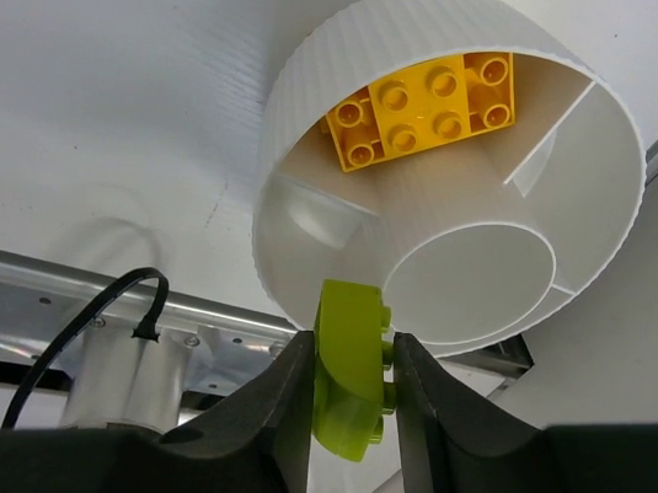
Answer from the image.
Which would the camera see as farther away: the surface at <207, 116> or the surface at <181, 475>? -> The surface at <207, 116>
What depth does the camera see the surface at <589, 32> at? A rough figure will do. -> 23 cm
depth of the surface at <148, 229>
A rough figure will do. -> 29 cm
